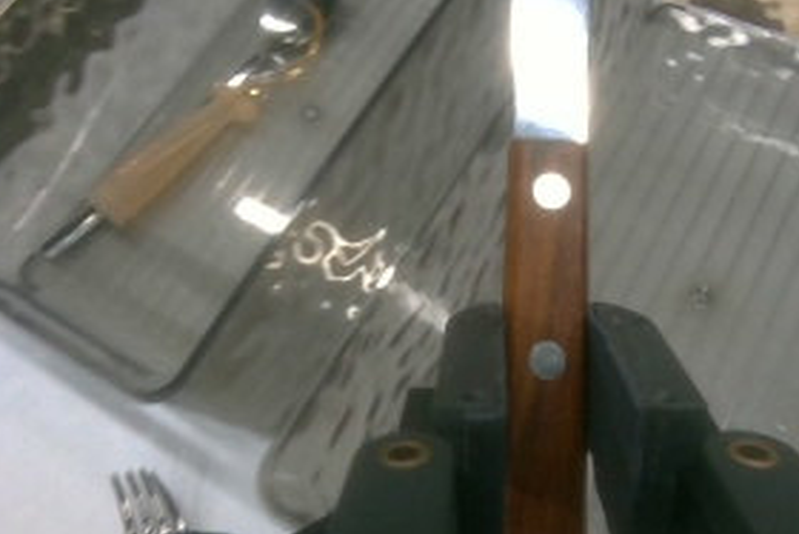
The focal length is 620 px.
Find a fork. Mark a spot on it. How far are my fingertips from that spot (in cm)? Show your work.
Where the fingertips would meet: pixel (539, 348), depth ≈ 11.2 cm
Fork: pixel (152, 521), depth ≈ 22.7 cm
Forward = object depth - fingertip depth = 22.7 - 11.2 = 11.5 cm
Right of the fingertips ≈ -13.3 cm
Down from the fingertips ≈ 7.1 cm
Straight-line distance = sqrt(forward^2 + right^2 + down^2) = sqrt(11.5^2 + (-13.3)^2 + 7.1^2) = 19.0 cm
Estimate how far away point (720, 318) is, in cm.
23.1
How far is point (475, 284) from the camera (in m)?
0.245
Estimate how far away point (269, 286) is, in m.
0.179
